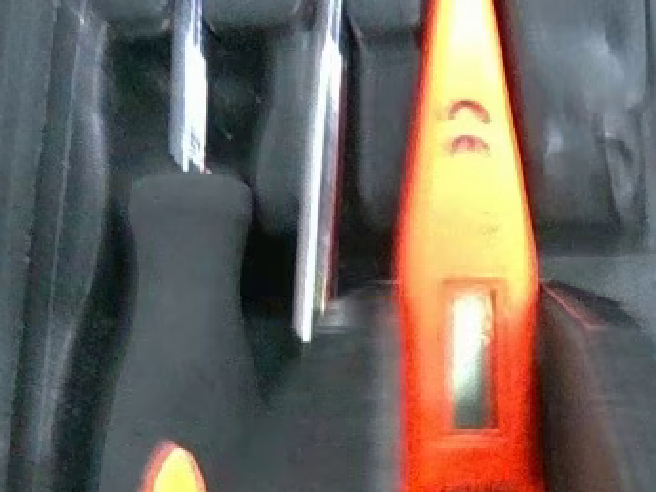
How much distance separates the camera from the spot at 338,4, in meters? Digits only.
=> 0.109
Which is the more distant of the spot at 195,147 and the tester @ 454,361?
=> spot at 195,147
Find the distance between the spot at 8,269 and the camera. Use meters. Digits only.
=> 0.102
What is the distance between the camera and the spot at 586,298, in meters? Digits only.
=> 0.092
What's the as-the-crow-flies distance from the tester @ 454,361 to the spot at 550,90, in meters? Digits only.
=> 0.042
